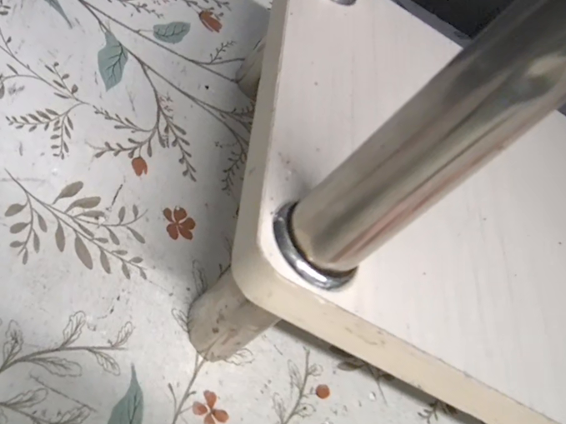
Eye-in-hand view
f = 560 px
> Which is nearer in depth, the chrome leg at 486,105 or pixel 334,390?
The chrome leg at 486,105
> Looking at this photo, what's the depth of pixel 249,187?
0.200 m
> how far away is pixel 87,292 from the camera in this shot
0.200 m
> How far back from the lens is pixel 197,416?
0.202 m
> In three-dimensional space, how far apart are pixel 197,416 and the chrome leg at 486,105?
0.131 m
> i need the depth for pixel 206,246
0.250 m
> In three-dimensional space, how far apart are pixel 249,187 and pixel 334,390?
0.100 m
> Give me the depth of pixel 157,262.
0.229 m
